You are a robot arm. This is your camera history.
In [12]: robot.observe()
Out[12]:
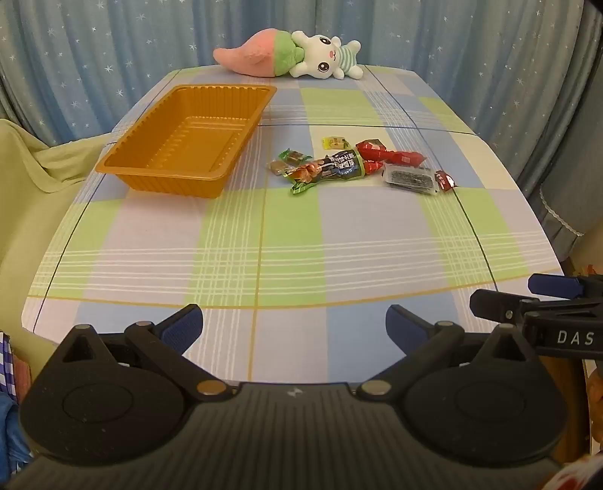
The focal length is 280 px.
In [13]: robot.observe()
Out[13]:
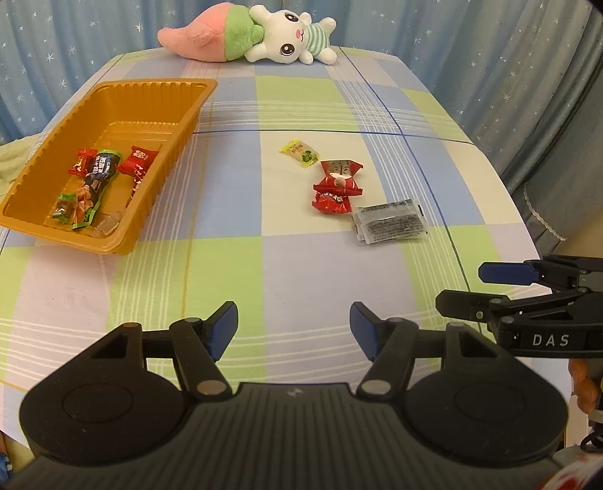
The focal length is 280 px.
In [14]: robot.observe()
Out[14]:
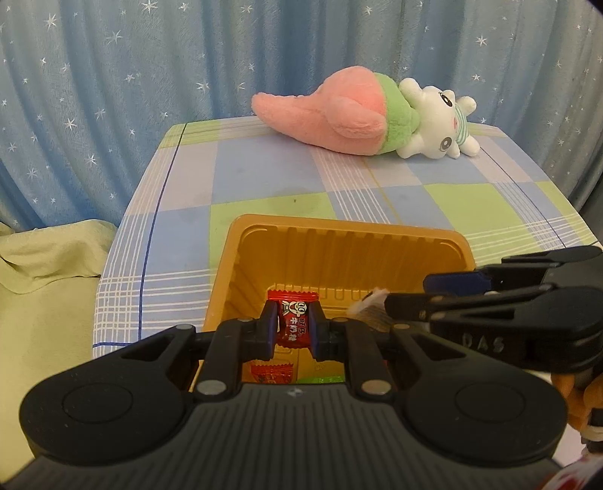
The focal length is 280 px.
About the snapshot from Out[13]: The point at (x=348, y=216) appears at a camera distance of 30 centimeters.
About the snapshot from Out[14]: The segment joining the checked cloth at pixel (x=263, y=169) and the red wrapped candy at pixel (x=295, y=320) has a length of 29 centimeters.
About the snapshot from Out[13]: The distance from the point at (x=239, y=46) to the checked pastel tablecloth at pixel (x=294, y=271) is 45 centimeters.
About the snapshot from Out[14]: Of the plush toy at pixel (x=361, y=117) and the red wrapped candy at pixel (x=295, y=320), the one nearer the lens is the red wrapped candy.
